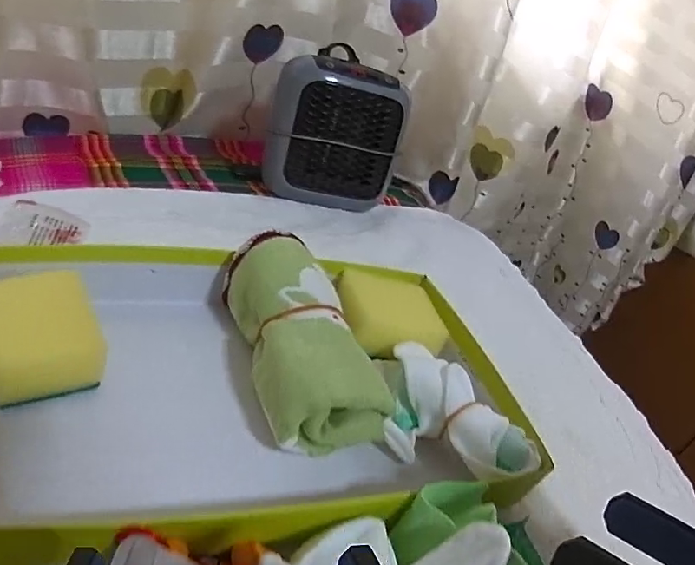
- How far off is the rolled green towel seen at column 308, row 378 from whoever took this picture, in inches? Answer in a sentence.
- Looking through the camera, the rolled green towel seen at column 308, row 378 is about 8.3 inches away.
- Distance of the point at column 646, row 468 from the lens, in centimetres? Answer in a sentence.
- The z-distance from the camera to the point at column 646, row 468 is 34.8 centimetres.
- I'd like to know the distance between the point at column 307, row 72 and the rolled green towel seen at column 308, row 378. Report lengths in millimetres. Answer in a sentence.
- A string stretched from the point at column 307, row 72 to the rolled green towel seen at column 308, row 378 would measure 299 millimetres.
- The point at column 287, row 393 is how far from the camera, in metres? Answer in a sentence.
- From the lens, the point at column 287, row 393 is about 0.208 metres away.
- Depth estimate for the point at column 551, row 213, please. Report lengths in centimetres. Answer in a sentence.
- Measured from the camera, the point at column 551, row 213 is 95.9 centimetres away.
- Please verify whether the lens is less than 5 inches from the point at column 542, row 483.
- No.
